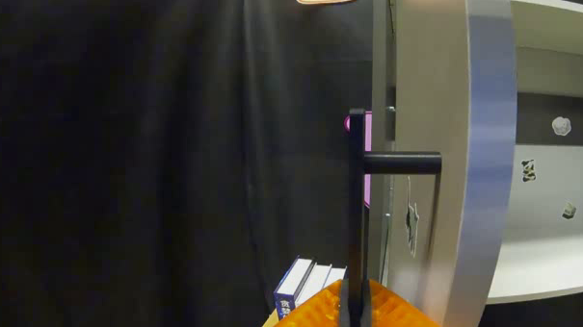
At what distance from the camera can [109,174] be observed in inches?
17.36

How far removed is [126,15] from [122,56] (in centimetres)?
8.0

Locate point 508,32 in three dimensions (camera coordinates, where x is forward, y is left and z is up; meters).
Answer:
(0.073, -0.068, 0.049)

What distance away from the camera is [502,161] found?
82 mm

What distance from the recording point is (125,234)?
1.544 ft

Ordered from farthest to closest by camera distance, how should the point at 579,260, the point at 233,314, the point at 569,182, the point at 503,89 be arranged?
the point at 233,314 > the point at 569,182 > the point at 579,260 > the point at 503,89

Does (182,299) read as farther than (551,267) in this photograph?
Yes

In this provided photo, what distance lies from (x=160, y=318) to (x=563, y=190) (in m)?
0.872

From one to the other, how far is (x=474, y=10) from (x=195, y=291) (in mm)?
726

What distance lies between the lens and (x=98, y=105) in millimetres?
409

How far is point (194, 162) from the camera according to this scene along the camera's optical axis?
633 mm

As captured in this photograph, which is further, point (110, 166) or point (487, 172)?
point (110, 166)

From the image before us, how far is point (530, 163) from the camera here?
1.505 feet

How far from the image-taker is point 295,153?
0.738 metres

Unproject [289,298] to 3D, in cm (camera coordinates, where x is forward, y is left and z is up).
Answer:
(45.9, 1.3, -24.8)

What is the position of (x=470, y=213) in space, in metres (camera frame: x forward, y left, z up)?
(0.088, -0.058, -0.020)

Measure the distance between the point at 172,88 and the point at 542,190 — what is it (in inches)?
30.05

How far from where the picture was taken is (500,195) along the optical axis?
8.4 cm

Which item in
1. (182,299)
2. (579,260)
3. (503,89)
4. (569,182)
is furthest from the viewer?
(182,299)

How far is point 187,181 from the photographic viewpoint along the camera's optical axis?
61.7 cm

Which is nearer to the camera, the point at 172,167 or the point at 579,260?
the point at 579,260

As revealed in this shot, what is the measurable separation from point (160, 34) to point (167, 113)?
0.565 feet

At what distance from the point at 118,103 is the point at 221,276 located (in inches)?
19.51
